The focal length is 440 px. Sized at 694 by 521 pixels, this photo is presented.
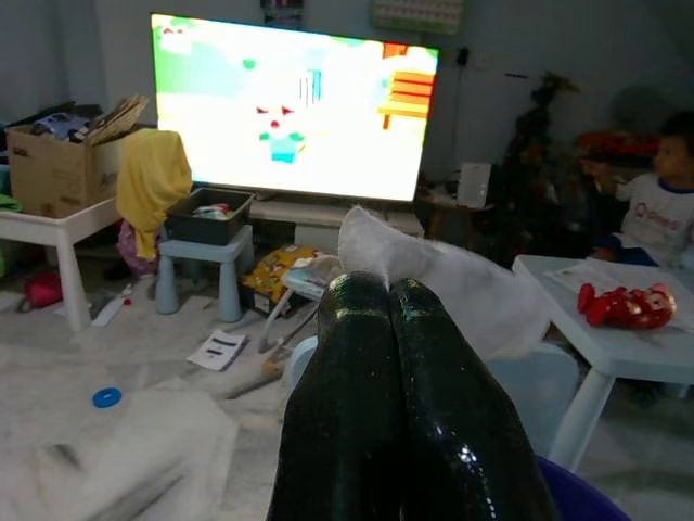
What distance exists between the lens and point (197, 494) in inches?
38.74

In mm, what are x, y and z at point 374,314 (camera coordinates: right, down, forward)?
(4, 9, 76)

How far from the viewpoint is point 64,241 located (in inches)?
52.62

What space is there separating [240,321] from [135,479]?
25.96 inches

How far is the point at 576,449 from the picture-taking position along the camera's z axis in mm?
968

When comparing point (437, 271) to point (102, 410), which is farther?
point (102, 410)

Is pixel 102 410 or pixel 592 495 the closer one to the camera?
pixel 592 495

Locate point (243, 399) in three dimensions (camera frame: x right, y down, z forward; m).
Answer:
(-0.310, 0.399, 1.258)

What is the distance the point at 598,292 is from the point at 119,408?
1.292m

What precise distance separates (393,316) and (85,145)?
155.4cm

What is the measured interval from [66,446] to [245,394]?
0.441m

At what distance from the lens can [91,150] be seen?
138.1 centimetres

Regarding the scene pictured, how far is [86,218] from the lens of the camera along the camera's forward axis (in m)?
1.408

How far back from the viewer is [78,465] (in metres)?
1.022

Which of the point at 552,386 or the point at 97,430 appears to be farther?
the point at 97,430

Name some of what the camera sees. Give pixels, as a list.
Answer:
- crumpled white tissue (457, 288)

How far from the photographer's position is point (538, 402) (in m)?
0.577

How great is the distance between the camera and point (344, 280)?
0.090 m
